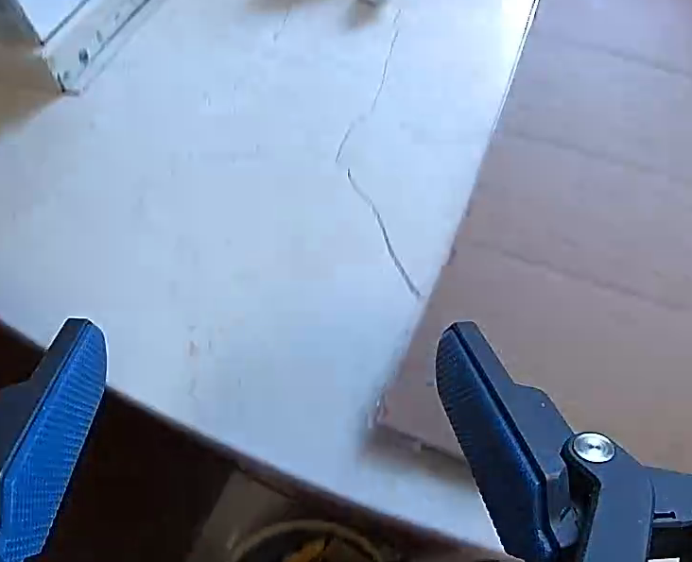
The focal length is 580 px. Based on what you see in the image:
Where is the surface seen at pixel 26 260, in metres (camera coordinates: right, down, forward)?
(-0.225, -0.010, 0.383)

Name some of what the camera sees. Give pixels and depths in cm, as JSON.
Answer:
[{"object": "white counter", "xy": [208, 202], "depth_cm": 38.4}, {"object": "flat cardboard sheet", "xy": [605, 155], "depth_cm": 35.4}]

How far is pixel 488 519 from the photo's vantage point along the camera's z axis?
0.277 metres

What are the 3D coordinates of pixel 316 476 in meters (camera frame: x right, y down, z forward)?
(-0.013, 0.101, 0.298)

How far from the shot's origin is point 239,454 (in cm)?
30.9

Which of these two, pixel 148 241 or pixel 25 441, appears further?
pixel 148 241

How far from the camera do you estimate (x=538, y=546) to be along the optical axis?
0.077 metres

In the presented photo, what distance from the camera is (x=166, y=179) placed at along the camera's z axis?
39.7 cm

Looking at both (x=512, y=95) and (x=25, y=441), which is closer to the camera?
(x=25, y=441)

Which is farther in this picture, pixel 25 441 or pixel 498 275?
pixel 498 275

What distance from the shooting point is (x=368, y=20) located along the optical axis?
1.461ft

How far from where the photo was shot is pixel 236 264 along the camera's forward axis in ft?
1.182

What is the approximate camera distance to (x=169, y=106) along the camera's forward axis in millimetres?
431

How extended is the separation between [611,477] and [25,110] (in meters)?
0.529

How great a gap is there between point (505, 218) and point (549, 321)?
68 mm

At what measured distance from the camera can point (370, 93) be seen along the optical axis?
40.8cm

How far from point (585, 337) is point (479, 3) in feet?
0.933

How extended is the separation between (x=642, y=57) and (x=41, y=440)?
1.467ft
